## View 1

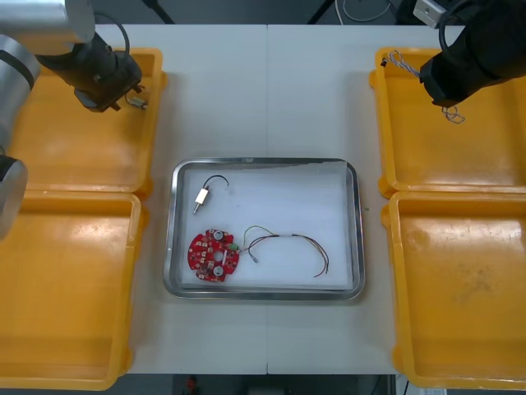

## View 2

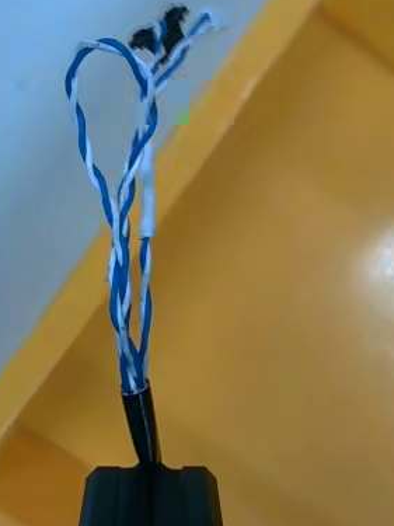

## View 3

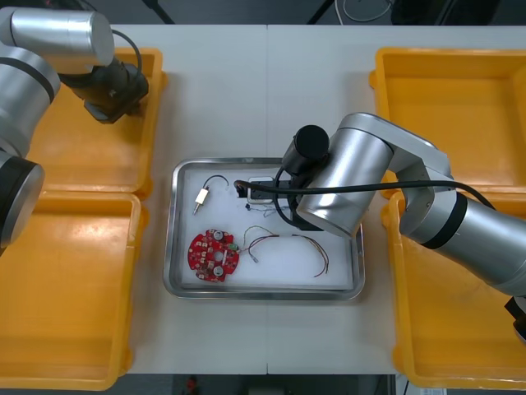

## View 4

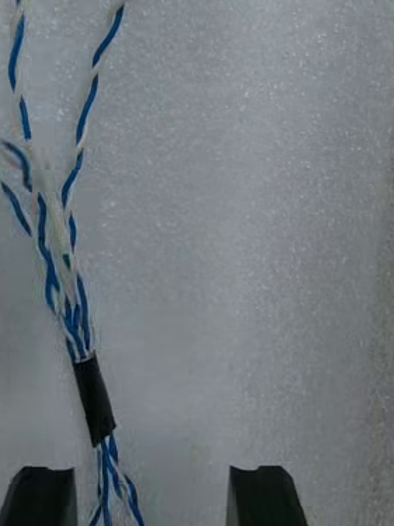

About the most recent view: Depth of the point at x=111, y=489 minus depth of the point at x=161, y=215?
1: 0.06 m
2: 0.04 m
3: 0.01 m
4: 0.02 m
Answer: 4
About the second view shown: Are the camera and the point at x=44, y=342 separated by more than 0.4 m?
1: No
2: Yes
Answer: 1
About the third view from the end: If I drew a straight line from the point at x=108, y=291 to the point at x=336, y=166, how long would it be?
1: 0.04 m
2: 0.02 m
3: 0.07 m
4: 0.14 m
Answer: 4
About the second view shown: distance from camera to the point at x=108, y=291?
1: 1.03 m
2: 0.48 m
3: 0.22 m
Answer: 3
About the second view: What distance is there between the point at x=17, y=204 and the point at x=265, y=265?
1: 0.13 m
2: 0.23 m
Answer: 1
